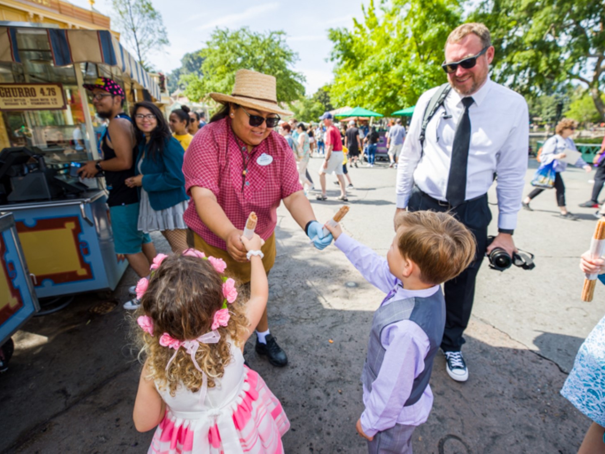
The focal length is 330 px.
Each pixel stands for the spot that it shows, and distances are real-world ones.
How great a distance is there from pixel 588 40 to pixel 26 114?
22.8m

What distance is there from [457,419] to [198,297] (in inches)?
71.8

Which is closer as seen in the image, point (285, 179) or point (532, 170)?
point (285, 179)

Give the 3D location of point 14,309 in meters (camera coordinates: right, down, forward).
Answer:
(-2.08, 0.59, 2.37)

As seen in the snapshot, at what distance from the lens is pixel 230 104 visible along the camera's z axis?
2.07m

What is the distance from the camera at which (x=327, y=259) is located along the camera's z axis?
14.1 feet

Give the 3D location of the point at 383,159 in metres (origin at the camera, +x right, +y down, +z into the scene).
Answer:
(4.02, -3.34, 16.12)

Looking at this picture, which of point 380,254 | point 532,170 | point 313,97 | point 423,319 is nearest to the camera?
point 423,319

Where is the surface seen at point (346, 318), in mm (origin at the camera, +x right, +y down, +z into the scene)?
(415, 853, 3037)

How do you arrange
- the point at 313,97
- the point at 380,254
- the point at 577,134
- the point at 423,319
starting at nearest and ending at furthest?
the point at 423,319 < the point at 380,254 < the point at 577,134 < the point at 313,97

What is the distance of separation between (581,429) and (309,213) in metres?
2.08

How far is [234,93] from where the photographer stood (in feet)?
6.68

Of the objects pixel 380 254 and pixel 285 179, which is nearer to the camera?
pixel 285 179

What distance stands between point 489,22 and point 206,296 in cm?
2277

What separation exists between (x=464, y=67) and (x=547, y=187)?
17.2 ft

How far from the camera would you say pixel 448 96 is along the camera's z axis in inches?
85.2

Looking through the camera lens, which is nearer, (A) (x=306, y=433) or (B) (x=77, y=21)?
(A) (x=306, y=433)

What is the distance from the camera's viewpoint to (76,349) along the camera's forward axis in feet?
8.94

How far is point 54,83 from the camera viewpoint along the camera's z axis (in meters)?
3.66

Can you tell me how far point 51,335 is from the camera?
9.57 ft

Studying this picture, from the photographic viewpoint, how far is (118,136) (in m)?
2.91

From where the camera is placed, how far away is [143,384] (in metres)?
1.18

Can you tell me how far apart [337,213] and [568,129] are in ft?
21.0
